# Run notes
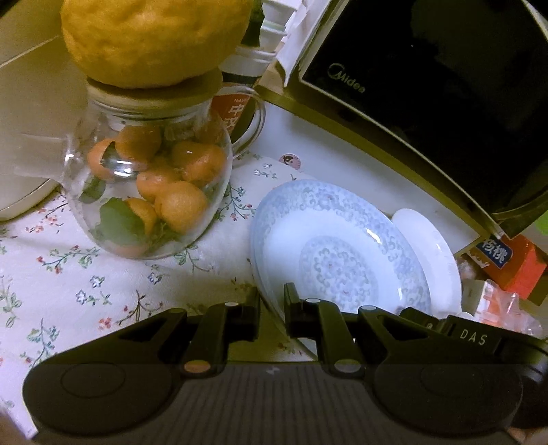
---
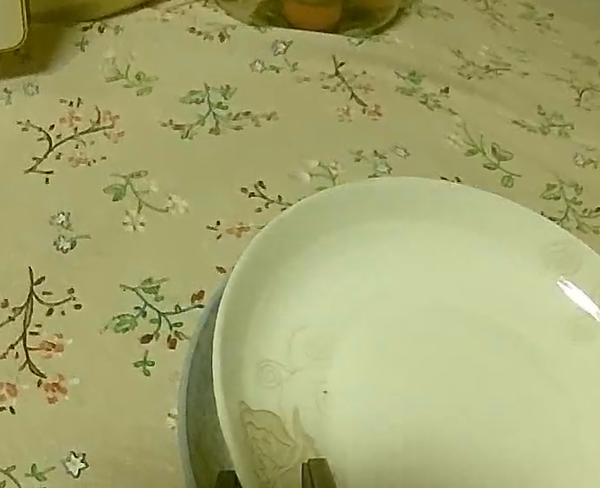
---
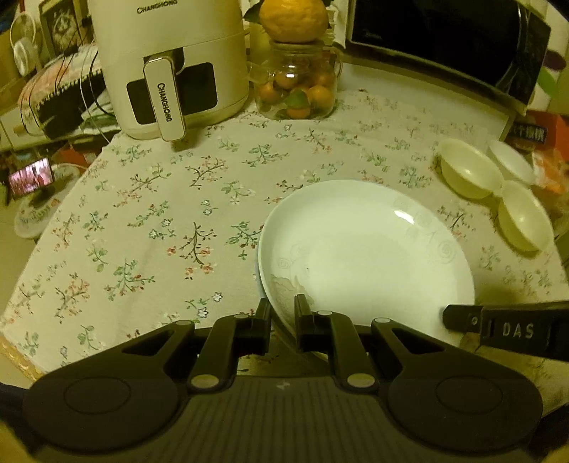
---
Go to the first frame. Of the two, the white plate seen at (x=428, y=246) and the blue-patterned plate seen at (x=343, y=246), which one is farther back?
white plate
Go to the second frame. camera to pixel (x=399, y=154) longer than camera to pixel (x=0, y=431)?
yes
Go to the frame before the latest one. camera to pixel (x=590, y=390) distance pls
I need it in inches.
8.4
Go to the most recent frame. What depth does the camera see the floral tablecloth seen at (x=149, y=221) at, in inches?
10.5
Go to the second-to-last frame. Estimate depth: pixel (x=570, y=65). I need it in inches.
18.4
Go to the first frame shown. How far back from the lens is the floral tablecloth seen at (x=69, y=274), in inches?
5.7
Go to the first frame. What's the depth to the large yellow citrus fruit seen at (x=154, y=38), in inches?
2.5
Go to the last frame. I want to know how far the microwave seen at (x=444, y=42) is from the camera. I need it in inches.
12.7
